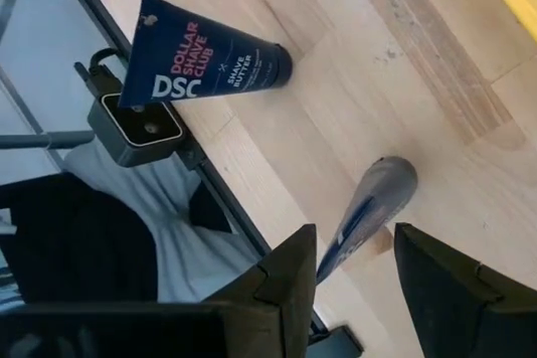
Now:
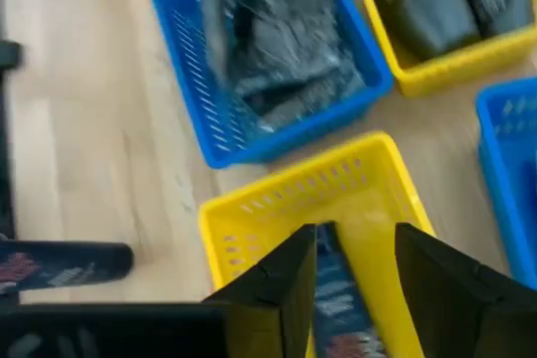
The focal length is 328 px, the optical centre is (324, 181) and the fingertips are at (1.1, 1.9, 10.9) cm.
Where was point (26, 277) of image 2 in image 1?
[204, 71]
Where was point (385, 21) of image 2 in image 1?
out of view
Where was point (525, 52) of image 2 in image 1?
out of view
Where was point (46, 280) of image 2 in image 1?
[225, 77]
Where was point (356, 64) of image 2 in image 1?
out of view
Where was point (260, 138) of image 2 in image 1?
out of view
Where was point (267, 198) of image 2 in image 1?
out of view
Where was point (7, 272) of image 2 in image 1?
[188, 62]
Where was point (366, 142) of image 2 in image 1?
out of view
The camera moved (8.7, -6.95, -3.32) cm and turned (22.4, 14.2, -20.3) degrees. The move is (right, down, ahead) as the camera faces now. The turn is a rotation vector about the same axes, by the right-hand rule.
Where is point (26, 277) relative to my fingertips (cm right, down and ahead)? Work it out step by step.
Match in image 1: (204, 71)
Lens distortion: small
With the camera's turn undone = (204, 71) rotated by (-22.4, -14.2, 20.3) degrees = (143, 146)
Disparity in y = 146 − 277 = -131 px
Pixels from centre = 146 − 181 = -35 px
Depth = (focal length × move down − pixels from centre × move ahead) / disparity = (328 × (-6.95) − (-35) × (-3.32)) / (-131) = (-2279.6 − 116.2) / (-131) = -2395.8 / (-131) = 18.3 cm
Right of the camera ≈ -16.8 cm
Down from the camera ≈ 5.4 cm
Offset = (right, down, depth) − fingertips = (-16.8, 5.4, 18.3) − (1.1, 1.9, 10.9) = (-17.9, 3.5, 7.4) cm
If I closed now, would that point be between the fingertips? no
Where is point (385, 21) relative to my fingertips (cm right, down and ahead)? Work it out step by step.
Match in image 1: out of view, so can't triangulate
Depth by eye ≈ 21.5 cm
Right of the camera ≈ 4.1 cm
Down from the camera ≈ -10.6 cm
Offset = (right, down, depth) − fingertips = (4.1, -10.6, 21.5) − (1.1, 1.9, 10.9) = (3.0, -12.5, 10.6) cm
If I closed now, would that point be between the fingertips? no
